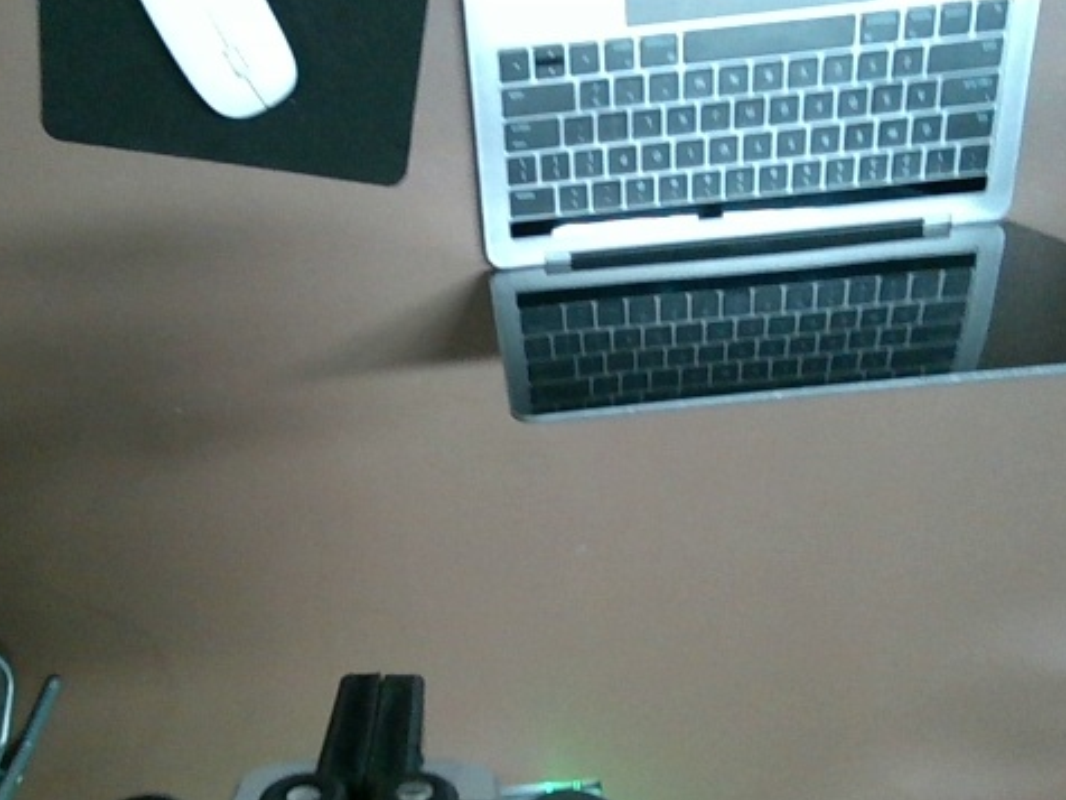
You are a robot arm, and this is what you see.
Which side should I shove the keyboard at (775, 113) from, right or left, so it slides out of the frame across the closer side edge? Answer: Left
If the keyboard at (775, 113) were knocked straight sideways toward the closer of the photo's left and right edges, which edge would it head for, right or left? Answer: Right
